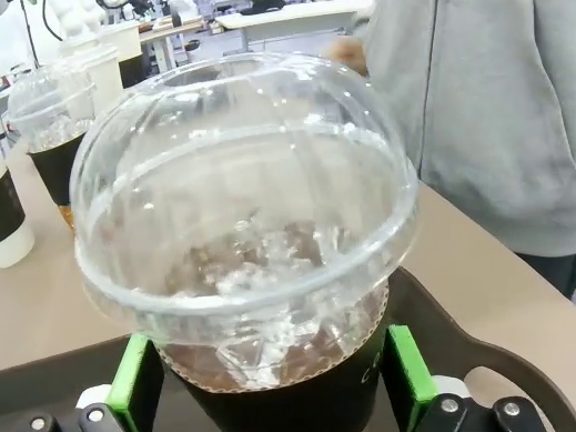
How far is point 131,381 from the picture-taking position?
0.100m

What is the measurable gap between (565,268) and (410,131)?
0.860ft

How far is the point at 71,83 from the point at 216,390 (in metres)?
0.309

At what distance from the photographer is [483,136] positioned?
14.42 inches

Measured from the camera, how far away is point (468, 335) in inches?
7.65

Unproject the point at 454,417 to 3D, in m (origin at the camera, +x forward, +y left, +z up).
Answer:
(0.078, -0.037, -0.046)

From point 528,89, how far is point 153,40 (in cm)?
210.6

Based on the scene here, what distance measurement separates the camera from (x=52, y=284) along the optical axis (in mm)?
328

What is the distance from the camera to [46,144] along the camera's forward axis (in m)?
0.303

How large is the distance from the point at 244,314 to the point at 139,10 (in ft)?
8.877

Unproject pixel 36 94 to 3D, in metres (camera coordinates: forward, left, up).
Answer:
(0.285, 0.215, 0.101)

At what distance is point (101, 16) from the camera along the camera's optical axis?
2.320m

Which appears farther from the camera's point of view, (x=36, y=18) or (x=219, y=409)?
(x=36, y=18)

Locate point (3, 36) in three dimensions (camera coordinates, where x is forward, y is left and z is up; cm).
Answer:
(183.8, 175.1, 107.9)

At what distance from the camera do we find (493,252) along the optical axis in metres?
0.280

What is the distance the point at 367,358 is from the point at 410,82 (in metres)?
0.380

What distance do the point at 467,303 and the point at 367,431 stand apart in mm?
113

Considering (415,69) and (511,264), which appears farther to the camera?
(415,69)

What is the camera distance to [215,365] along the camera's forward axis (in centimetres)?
8.6

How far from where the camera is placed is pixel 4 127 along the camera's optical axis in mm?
2192

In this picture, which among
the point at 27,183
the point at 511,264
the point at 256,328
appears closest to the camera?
the point at 256,328

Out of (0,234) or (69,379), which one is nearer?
(69,379)

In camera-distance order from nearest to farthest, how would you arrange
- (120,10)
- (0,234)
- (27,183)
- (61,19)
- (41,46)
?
(0,234) < (27,183) < (61,19) < (41,46) < (120,10)
